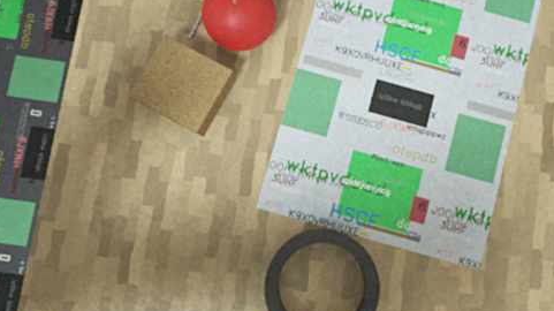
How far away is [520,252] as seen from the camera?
52.9 centimetres

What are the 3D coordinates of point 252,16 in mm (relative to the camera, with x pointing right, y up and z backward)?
(-20, 118, -501)

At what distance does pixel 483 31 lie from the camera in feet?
1.799

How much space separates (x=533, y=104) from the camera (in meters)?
0.540

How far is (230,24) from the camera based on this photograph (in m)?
0.501

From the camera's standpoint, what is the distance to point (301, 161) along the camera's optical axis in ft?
1.789

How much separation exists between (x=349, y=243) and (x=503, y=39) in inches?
9.64

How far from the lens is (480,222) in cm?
53.3

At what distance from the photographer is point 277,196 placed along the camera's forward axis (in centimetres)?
54.3

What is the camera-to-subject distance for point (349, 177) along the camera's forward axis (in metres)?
0.542

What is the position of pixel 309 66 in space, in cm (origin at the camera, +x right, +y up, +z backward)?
(3.1, 8.4, -55.3)

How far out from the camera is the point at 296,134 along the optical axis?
1.797ft

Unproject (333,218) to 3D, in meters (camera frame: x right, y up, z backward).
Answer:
(0.052, -0.057, -0.539)
